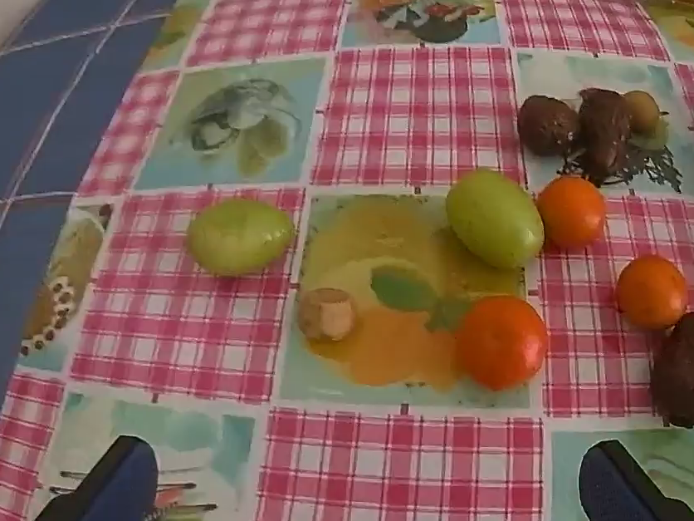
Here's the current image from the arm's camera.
Tell me if the small brown nut-like fruit located at [325, 315] is wider than 5 cm. Reply YES or NO.
=> NO.
Pick the farther one: the green fruit located at [491, 213] or the dark wrinkled fruit located at [689, 364].
=> The green fruit.
How much jaw opening does the green fruit located at [491, 213] require (centimetres)?
=> 5.0 cm.
So how far is the small brown nut-like fruit located at [325, 315] from the green fruit located at [491, 213] (centimetres)?
=> 8.8 cm.
